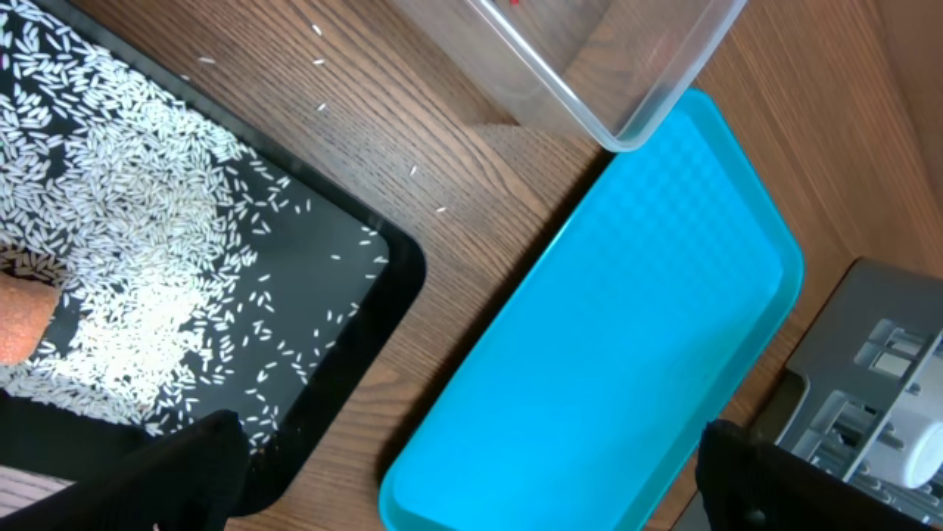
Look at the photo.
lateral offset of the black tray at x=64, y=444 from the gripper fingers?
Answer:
It comes to 202 millimeters to the left.
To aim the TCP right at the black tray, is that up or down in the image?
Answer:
In the picture, down.
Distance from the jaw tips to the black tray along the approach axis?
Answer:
About 101 millimeters.
